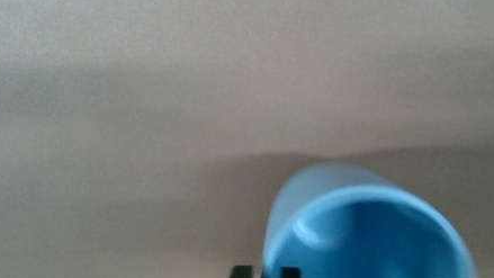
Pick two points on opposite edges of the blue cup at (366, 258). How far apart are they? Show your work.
Physical size ≈ 8.0 cm
Edges: (265, 246), (475, 272)
Apparent size = √((475 - 265)² + (272 - 246)²) = 212 px
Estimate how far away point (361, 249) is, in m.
0.235
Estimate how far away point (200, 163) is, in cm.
25.6
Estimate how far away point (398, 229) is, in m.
0.220
